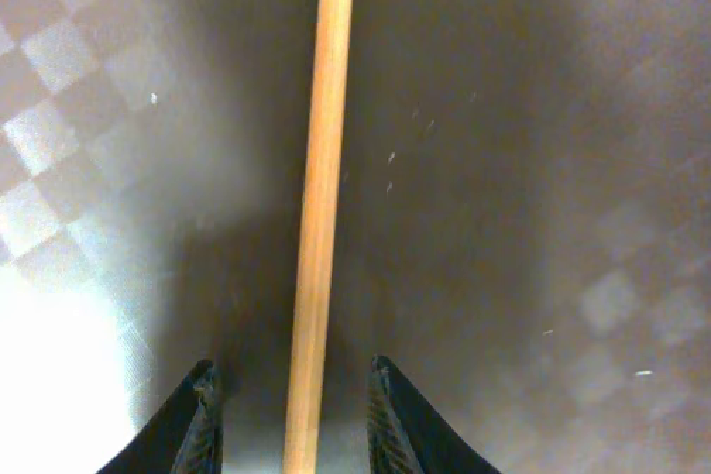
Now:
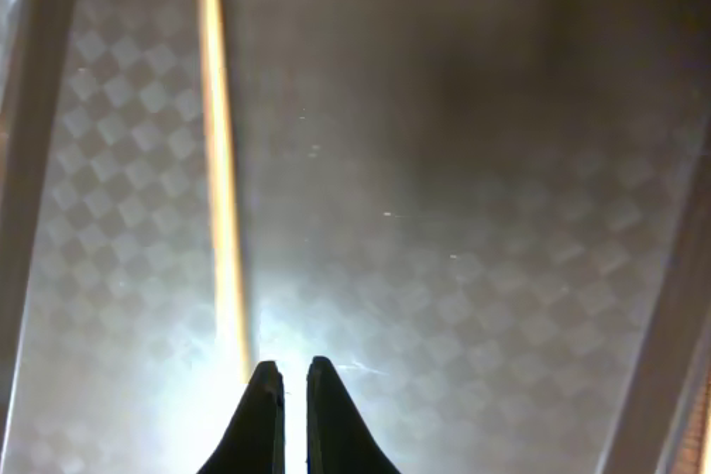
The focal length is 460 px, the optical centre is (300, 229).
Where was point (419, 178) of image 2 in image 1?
[582, 231]
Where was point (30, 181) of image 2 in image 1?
out of view
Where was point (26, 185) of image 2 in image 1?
out of view
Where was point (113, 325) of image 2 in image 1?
out of view
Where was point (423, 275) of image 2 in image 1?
[590, 405]
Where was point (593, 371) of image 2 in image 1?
out of view
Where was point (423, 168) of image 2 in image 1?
[589, 214]
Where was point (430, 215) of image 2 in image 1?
[601, 296]
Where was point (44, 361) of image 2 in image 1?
out of view
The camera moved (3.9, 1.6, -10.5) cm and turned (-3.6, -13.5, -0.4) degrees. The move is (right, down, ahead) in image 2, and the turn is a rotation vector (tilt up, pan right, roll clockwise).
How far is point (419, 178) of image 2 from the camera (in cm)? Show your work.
Match in image 1: (582, 231)
Lens distortion: small
With the camera's turn undone = (582, 231) rotated by (3.6, 13.5, 0.4) degrees = (761, 202)
Parallax in x = 761 − 419 = 342 px
Pixels from centre = 761 − 300 = 461 px
Depth = (focal length × move right − pixels from centre × move ahead) / parallax = (460 × 3.9 − 461 × (-10.5)) / 342 = (1794 − (-4840.5)) / 342 = 6634.5 / 342 = 19.4 cm
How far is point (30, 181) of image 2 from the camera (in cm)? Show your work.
Match in image 1: out of view, so can't triangulate
Estimated depth ≈ 21.9 cm
